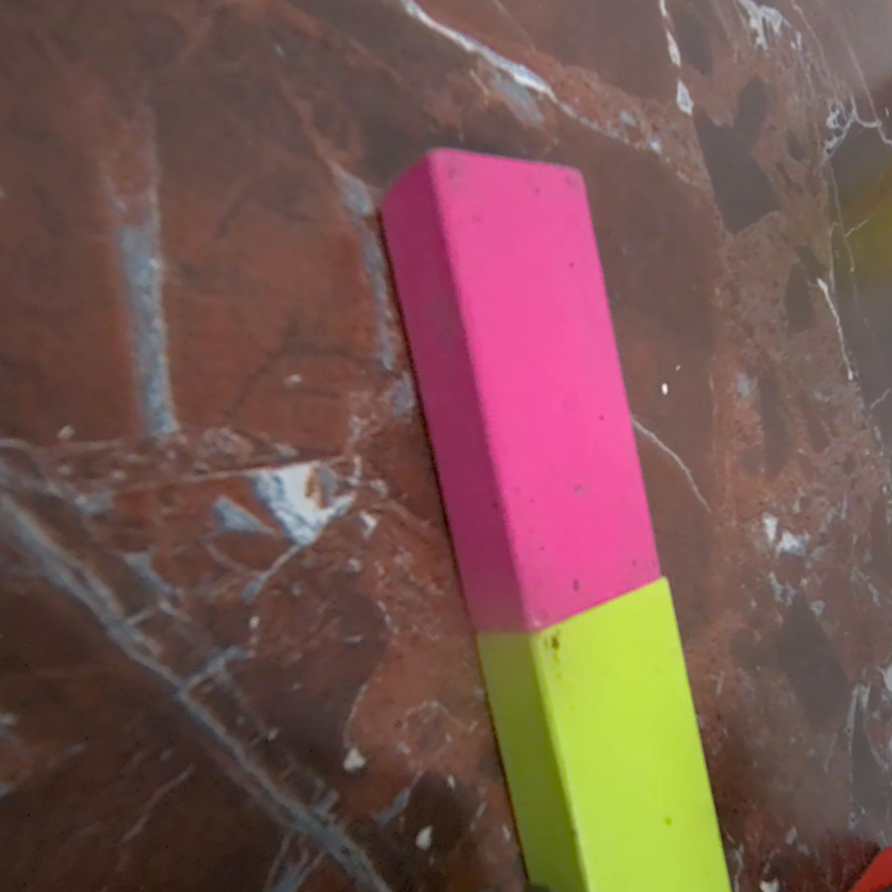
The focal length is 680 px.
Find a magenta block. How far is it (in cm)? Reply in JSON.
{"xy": [487, 223], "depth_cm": 8.9}
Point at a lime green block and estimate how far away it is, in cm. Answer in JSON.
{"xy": [588, 683], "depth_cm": 9.5}
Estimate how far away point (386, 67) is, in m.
0.100
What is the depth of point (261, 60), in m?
0.088
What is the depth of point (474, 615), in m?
0.099
